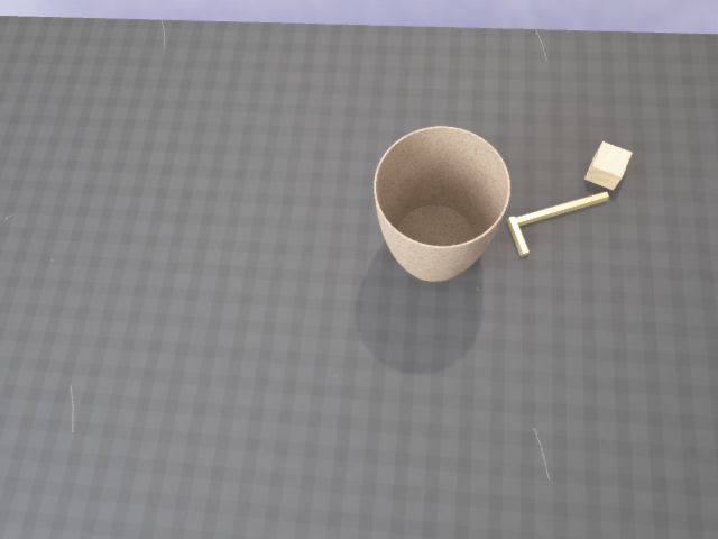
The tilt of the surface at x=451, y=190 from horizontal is 80 degrees.
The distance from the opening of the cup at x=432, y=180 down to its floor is 9.8cm.
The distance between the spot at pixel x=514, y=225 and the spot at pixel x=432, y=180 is 7.6cm.
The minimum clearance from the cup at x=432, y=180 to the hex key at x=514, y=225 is 2.7cm.
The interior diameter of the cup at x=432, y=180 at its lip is 8.5cm.
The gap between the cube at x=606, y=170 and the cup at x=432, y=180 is 9.6cm.
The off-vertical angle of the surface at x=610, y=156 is 90 degrees.
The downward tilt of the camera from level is 70 degrees.
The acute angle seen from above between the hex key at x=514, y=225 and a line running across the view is 16 degrees.
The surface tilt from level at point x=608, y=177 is 89 degrees.
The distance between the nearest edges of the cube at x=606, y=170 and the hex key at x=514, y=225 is 0.6cm.
